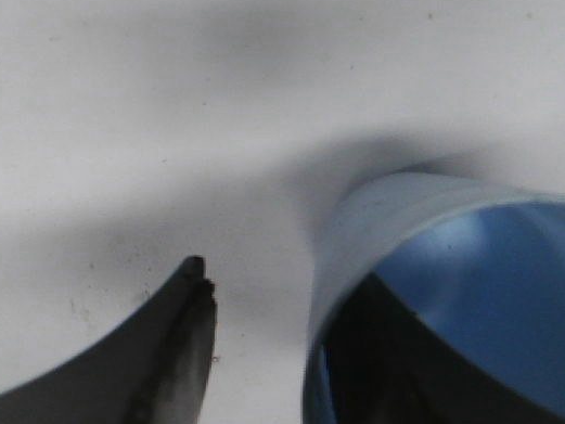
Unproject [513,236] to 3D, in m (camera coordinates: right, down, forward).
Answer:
(0.073, 0.008, 0.170)

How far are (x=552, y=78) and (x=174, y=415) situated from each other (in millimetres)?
150

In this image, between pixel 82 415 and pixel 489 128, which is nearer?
pixel 82 415

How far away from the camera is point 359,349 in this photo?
0.350 ft

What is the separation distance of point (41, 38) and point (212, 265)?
85mm

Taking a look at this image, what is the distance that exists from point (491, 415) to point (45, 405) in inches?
2.18

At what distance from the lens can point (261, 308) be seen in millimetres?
178

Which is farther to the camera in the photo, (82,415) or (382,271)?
(382,271)

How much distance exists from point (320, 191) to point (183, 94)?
52 mm

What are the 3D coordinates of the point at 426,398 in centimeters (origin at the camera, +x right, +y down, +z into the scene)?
(2.0, 2.5, 7.5)

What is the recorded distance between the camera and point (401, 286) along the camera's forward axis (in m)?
0.18

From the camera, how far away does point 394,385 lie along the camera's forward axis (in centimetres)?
8.7

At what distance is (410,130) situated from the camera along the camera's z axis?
168mm

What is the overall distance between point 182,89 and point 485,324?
0.12 meters

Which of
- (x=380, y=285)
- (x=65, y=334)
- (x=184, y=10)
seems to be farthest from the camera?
(x=65, y=334)

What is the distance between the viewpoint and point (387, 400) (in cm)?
8.9

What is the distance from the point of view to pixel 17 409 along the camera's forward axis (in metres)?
0.07

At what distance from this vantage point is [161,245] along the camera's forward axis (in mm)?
170

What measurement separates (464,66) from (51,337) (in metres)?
0.16

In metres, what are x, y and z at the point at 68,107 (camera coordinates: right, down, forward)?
(-0.064, -0.031, 0.158)

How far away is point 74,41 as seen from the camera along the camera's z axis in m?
0.15

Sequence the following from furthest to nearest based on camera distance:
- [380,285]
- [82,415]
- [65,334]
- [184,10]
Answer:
[65,334], [184,10], [380,285], [82,415]

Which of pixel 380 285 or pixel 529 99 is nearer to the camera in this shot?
pixel 380 285
